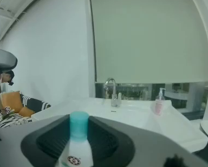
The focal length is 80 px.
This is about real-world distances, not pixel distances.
Distance of point column 21, row 69 relative to point column 38, row 25?
Answer: 95.5 cm
Where along the depth axis is point column 89, row 89, counting from the camera?
Answer: 82.3 cm
Estimate how far from the lens point column 50, row 12 is.
Answer: 77.4 cm
nearer the camera? point column 56, row 113 or point column 82, row 134
Answer: point column 82, row 134
I'd like to know which is nearer the camera: point column 91, row 2 or point column 21, row 69.
Answer: point column 91, row 2
Estimate depth: point column 38, row 25.
Answer: 85.0 cm
I'd like to know the distance between point column 82, row 134 and point column 56, row 113.
Answer: 60.5 cm
